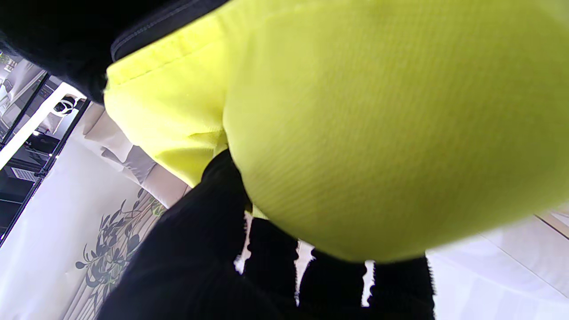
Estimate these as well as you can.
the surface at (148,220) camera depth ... 73.7 cm.
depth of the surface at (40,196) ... 86.7 cm.
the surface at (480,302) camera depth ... 42.4 cm.
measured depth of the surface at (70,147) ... 92.7 cm.
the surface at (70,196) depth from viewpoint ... 84.0 cm.
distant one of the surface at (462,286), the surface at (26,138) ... The surface at (26,138).
